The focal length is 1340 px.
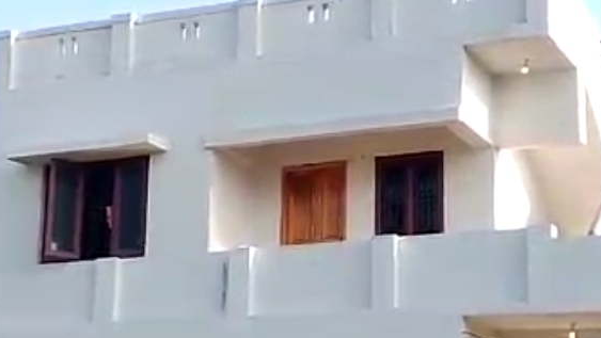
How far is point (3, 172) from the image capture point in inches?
542

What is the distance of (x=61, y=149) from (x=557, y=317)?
5128mm

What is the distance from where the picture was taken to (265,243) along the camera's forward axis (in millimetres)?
12942

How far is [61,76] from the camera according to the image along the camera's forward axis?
13637mm

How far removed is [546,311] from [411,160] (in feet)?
7.60

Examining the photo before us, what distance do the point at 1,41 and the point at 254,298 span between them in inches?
163

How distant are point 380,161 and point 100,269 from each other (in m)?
2.82

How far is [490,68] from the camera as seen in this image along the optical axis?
489 inches

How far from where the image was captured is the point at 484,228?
39.8 feet

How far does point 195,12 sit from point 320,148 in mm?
1837

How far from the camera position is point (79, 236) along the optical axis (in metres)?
13.3

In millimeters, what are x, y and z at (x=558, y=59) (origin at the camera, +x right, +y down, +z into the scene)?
(2336, -996, 12042)

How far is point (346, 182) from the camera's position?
42.2 feet

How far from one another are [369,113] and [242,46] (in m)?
1.53

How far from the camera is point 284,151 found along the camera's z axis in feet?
42.7

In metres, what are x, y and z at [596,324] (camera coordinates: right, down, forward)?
(2.58, 1.36, 11.58)

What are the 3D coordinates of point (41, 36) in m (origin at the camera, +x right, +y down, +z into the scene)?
(-2.63, -1.34, 13.82)

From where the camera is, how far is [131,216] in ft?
43.4
